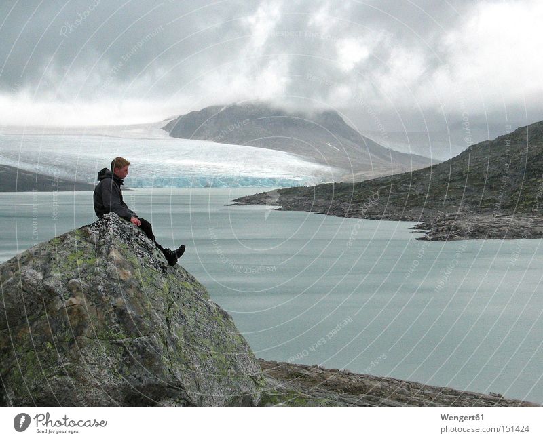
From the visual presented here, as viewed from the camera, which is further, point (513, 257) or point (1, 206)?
point (1, 206)

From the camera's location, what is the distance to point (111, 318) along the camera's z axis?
7.70 meters

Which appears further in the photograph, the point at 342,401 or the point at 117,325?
the point at 342,401

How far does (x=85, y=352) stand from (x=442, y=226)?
164ft

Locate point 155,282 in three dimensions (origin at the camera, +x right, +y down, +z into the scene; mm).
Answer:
(-1541, 827, 8320)

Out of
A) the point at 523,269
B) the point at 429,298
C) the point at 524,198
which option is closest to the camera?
the point at 429,298

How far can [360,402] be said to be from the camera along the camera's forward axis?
10.3 metres

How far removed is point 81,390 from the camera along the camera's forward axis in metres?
7.54

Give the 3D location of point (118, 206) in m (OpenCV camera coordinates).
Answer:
(-2.10, -0.19, 8.61)

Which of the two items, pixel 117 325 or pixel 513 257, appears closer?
pixel 117 325

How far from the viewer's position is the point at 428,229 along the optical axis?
184 ft

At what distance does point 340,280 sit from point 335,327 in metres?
9.88

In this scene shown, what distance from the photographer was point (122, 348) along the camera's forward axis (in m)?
7.61

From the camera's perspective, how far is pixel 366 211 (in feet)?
261

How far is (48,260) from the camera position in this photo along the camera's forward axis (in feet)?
26.1

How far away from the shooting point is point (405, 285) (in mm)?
26750

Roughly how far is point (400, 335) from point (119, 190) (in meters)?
10.7

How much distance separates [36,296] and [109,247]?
1071 millimetres

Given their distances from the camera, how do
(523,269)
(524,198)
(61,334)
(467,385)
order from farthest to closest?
(524,198), (523,269), (467,385), (61,334)

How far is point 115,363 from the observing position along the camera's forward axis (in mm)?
7586

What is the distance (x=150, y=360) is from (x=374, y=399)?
4.65m

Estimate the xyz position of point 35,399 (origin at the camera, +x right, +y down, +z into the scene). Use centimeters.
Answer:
(-282, 215, 751)

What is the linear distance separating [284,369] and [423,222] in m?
54.1
